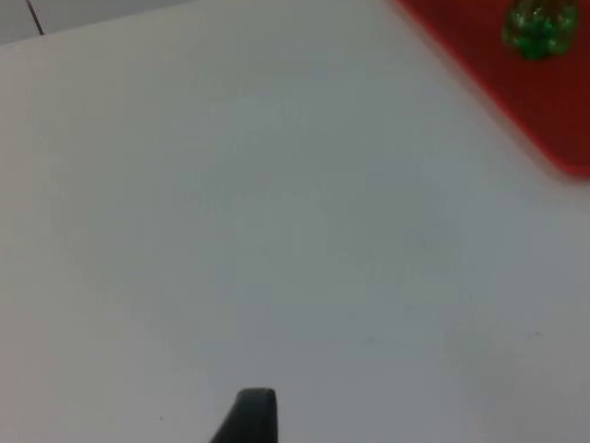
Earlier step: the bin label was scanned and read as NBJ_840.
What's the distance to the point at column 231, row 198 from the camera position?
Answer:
~55.4 cm
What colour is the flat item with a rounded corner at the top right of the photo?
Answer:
Bright red
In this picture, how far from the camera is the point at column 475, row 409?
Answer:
~41.9 cm
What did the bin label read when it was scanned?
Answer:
The bin label read NBJ_840.
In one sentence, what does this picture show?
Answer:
A mostly bare, pale surface with part of a red item and a shiny green object at the top right, and a dark tip poking in at the bottom edge.
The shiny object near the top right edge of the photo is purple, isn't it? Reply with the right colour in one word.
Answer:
Green
